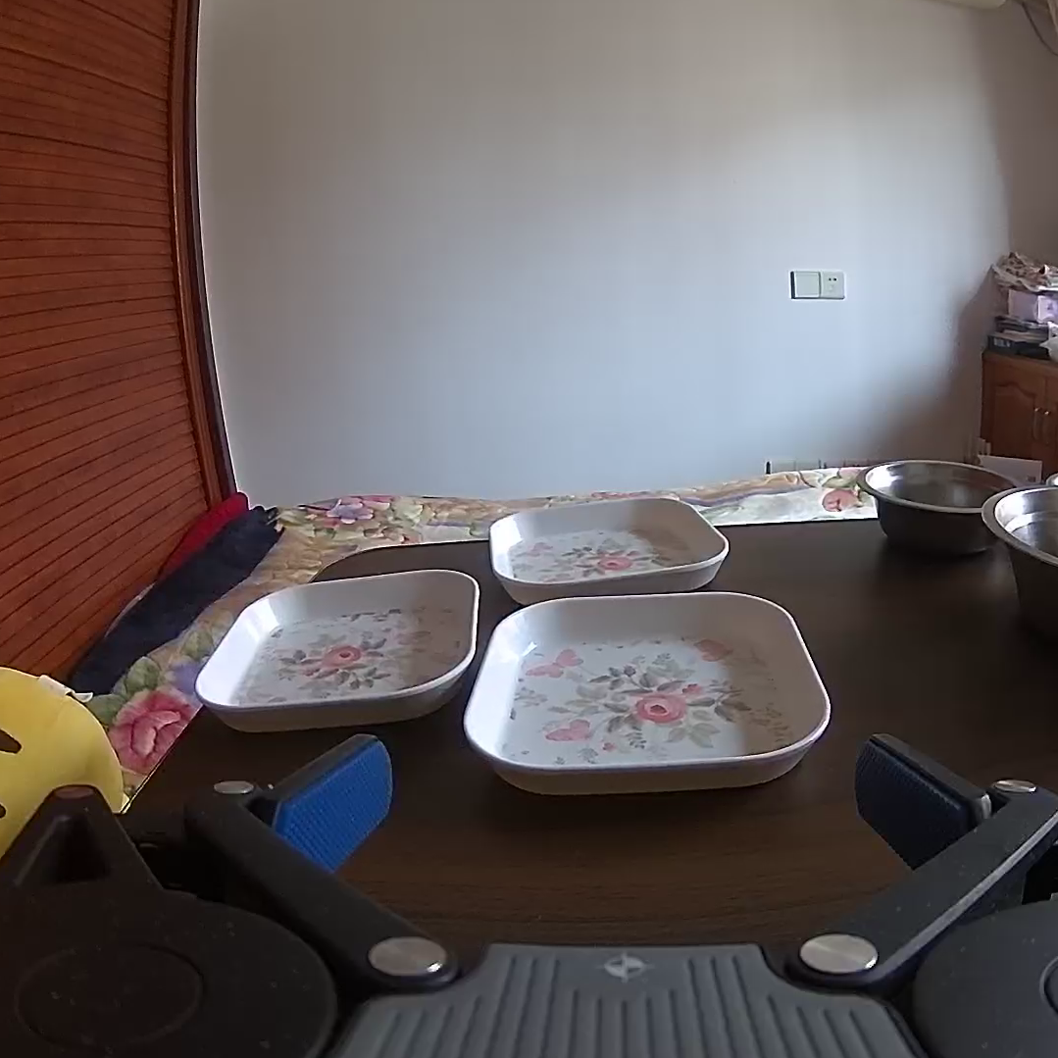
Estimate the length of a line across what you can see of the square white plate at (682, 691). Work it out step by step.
Actual size ≈ 15.2 cm
Edges: (470, 700), (822, 686)
Size in pixels = √((822 - 470)² + (700 - 686)²) = 352 px
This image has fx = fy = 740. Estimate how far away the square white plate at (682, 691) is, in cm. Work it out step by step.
Depth = focal length × actual size / size in pixels = 740 × 15.2 / 352 = 32.0 cm
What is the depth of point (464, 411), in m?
2.151
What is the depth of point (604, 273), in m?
2.023
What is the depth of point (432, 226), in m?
1.933
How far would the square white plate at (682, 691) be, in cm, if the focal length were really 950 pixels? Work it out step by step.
Depth = focal length × actual size / size in pixels = 950 × 15.2 / 352 = 41.0 cm
